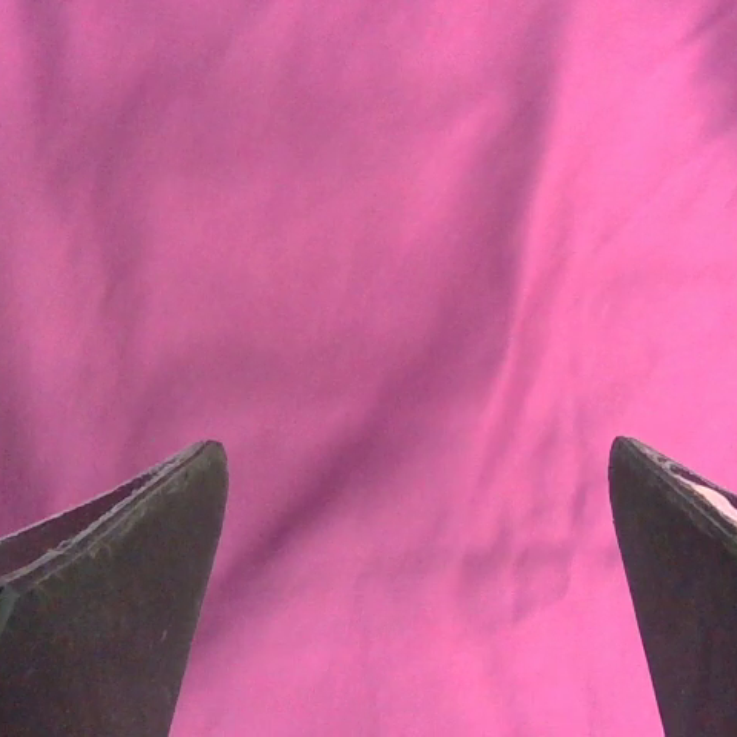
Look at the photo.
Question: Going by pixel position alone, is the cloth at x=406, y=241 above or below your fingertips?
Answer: above

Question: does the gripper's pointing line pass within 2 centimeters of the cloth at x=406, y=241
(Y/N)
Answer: N

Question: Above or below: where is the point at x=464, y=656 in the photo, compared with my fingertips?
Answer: below

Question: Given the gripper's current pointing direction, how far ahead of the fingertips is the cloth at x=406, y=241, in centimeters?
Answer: approx. 11.2 centimeters

